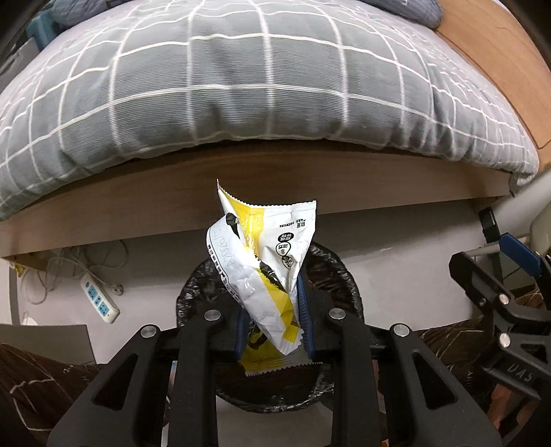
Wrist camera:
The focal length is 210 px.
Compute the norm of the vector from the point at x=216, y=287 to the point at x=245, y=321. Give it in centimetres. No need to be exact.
Around 28 cm.
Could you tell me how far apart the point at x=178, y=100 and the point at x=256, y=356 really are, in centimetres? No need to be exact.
About 14 cm, straight-line.
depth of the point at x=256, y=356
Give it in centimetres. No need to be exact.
Close to 9 cm.
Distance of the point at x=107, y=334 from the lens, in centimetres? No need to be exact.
The depth is 43 cm.
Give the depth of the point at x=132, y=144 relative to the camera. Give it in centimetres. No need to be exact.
That's 10 cm.
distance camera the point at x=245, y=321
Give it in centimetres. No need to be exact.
Depth: 8 cm.
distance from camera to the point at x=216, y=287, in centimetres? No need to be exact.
Roughly 34 cm from the viewpoint.
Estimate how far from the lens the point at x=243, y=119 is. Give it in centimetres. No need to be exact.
Depth: 11 cm.
